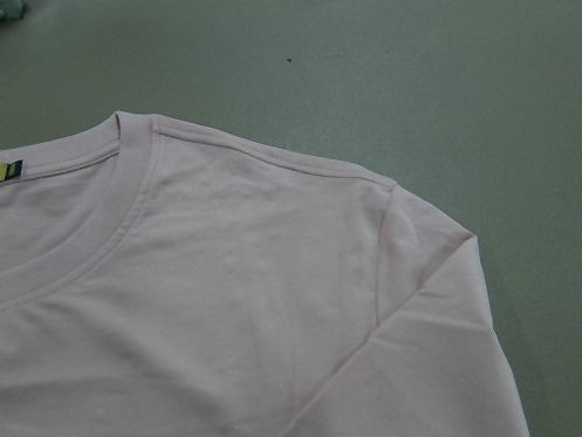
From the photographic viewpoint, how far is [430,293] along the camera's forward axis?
0.25 m

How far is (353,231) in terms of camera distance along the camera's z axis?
265 millimetres

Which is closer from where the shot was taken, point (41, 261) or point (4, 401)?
point (4, 401)

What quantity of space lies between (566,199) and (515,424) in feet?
0.40

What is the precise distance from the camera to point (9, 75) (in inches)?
12.09

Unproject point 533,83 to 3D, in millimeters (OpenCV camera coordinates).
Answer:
(142, -79, 324)

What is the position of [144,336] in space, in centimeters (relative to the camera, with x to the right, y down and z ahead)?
(-6.3, 5.1, 23.2)

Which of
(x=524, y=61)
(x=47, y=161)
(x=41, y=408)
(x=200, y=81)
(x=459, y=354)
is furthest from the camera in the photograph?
(x=524, y=61)

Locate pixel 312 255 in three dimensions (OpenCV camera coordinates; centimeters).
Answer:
(1.0, 1.8, 25.7)

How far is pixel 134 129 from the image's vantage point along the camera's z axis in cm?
29.0

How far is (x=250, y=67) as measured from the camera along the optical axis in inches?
12.61

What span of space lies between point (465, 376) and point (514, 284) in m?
0.05

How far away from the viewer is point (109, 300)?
24.0cm

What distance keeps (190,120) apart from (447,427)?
0.20 meters

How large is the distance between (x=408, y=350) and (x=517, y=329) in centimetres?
5.0

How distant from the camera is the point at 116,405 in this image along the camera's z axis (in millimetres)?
217

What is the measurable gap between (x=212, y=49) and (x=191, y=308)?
0.17 m

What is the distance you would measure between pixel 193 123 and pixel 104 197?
0.211 feet

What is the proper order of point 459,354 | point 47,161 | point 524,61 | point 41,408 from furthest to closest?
point 524,61, point 47,161, point 459,354, point 41,408

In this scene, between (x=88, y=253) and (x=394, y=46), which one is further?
(x=394, y=46)

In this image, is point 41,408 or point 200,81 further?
point 200,81

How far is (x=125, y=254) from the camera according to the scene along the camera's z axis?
0.827 ft

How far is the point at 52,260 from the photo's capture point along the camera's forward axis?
0.816 ft
